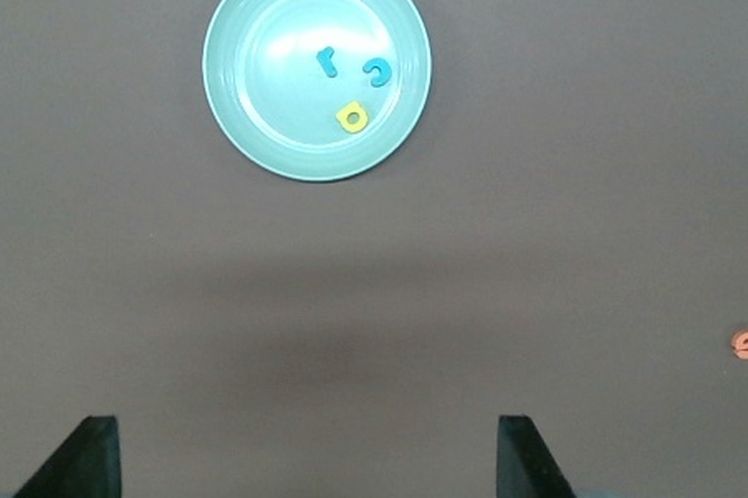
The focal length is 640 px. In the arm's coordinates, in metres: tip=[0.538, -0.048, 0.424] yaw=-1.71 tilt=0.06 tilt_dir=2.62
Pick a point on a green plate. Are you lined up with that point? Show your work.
Green plate: pixel (318, 47)
Spot straight below the gripper: (350, 189)
Offset right in the image ≈ -0.025 m
Offset up in the image ≈ 0.129 m
Image right, in the arm's axes = (cos(yaw), sin(yaw)) = (cos(-1.71), sin(-1.71)) = (-0.139, -0.990)
Image up, in the arm's axes = (-sin(yaw), cos(yaw)) = (0.990, -0.139)
Move = offset right × image right + offset up × image up = -0.025 × (-0.139, -0.990) + 0.129 × (0.990, -0.139) = (0.131, 0.007) m
Goal = tip + move = (0.538, -0.048) + (0.131, 0.007) = (0.669, -0.041) m
Length of the move = √(0.131² + 0.007²) = 0.131 m
Lined up (within 0.02 m)? 0.131 ≥ 0.02, so no
